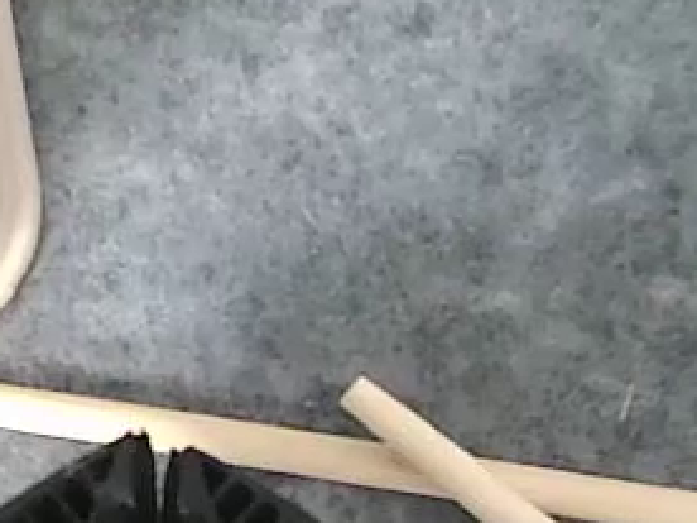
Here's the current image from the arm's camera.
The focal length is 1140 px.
Report the depth value at point [428, 188].
1: 7.7 cm
2: 15.3 cm
2
Depth of point [208, 314] from the viewer?
1: 9.8 cm
2: 15.1 cm
2
Point [263, 418] — depth?
1: 60.6 cm
2: 38.1 cm
3: 15.0 cm
4: 23.9 cm
3
What's the distance from my viewpoint to point [554, 473]?
1: 9.3 cm
2: 14.7 cm
2
Next, the distance between point [438, 521] and point [554, 473]. Use cm.
1.6 cm
